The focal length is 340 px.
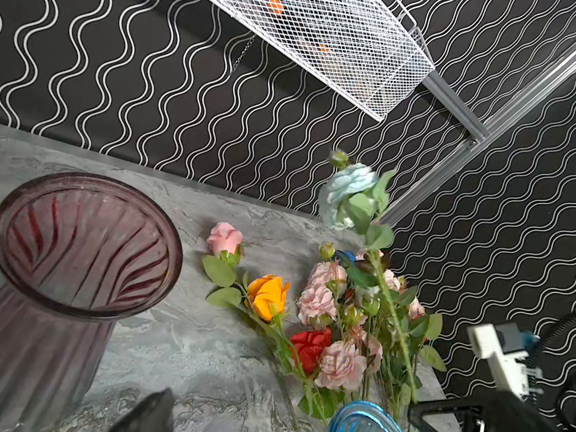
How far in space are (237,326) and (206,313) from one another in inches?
1.91

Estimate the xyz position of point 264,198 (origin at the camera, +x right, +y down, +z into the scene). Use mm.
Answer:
(-46, -36, 761)

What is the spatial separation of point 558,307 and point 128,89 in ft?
2.847

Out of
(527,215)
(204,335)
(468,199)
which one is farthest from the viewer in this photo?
(468,199)

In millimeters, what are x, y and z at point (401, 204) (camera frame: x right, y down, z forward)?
(335, -32, 955)

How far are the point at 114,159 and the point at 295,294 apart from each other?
351mm

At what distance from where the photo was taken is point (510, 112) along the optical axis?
2.525 feet

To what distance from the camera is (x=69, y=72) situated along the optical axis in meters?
0.492

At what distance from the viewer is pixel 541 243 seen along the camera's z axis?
68.6cm

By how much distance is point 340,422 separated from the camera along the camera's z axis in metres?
0.237

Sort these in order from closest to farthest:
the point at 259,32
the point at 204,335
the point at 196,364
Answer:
the point at 259,32, the point at 196,364, the point at 204,335

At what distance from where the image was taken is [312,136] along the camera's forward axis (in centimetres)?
68.3

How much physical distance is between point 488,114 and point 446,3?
338 millimetres

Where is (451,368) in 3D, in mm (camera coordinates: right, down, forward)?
(401, 348, 783)

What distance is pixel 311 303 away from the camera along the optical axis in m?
0.589

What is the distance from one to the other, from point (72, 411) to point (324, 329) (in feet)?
1.181

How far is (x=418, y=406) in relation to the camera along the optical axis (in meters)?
0.346

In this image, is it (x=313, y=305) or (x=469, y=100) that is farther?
(x=469, y=100)

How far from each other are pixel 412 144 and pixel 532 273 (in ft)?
1.263

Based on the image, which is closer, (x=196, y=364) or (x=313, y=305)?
(x=196, y=364)

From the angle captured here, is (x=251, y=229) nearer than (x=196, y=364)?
No

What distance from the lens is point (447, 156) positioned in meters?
0.868

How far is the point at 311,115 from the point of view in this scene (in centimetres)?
64.6
